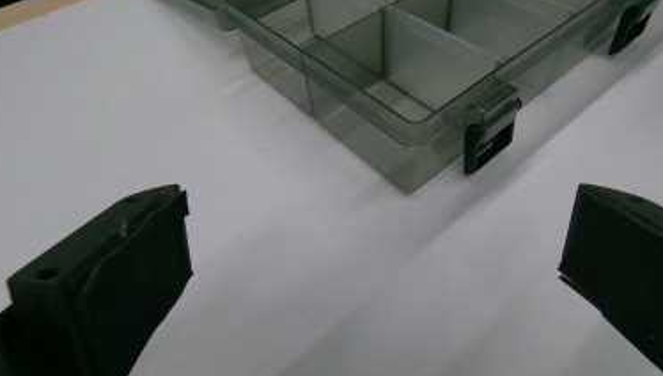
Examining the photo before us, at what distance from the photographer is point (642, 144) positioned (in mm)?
164

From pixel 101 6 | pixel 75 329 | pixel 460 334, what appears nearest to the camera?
pixel 75 329

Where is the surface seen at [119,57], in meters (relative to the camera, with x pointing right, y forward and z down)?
(-0.133, 0.248, -0.082)

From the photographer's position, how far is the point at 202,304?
14.1 cm

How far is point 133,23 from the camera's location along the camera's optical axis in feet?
0.90

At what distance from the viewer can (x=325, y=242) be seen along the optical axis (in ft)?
0.50

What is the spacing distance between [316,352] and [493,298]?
63 millimetres

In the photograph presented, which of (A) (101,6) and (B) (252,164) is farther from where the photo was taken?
(A) (101,6)

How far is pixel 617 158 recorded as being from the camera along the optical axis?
160 millimetres

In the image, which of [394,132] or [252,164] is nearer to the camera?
[394,132]

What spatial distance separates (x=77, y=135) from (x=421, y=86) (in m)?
0.18

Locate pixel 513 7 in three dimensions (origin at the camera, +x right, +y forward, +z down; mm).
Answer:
(85, 176, -84)

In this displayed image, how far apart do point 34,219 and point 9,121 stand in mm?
81

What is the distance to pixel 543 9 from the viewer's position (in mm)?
165

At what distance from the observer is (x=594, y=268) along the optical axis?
0.07 m

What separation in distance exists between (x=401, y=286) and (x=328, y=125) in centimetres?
8.3

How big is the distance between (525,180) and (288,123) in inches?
4.46

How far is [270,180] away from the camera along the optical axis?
0.17 metres

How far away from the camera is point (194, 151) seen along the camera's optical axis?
0.19 m

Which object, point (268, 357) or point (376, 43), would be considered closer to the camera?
point (268, 357)

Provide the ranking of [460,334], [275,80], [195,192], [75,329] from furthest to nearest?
[275,80], [195,192], [460,334], [75,329]

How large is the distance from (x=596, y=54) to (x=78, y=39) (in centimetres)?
32.1

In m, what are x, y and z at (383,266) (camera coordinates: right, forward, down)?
(0.020, 0.142, 0.029)
